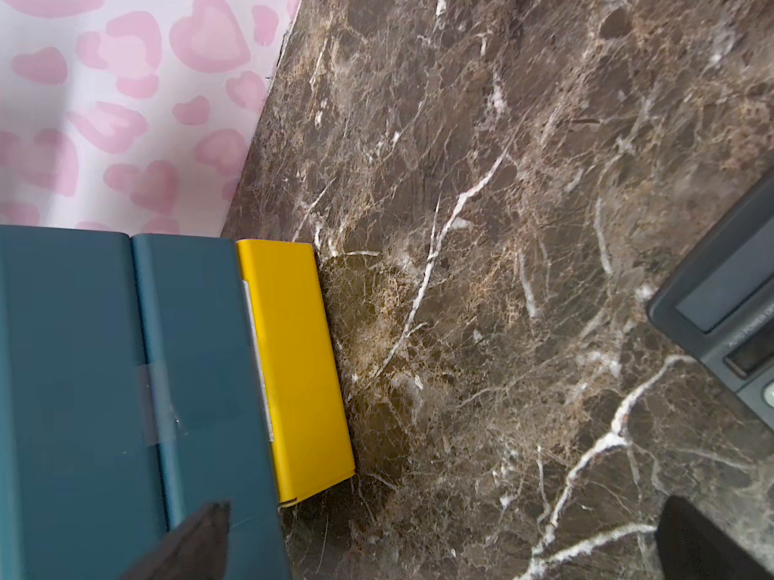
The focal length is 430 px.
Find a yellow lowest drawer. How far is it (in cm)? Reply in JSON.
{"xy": [309, 433], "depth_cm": 34.2}
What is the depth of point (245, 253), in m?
0.36
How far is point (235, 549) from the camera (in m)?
0.28
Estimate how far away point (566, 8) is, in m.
0.26
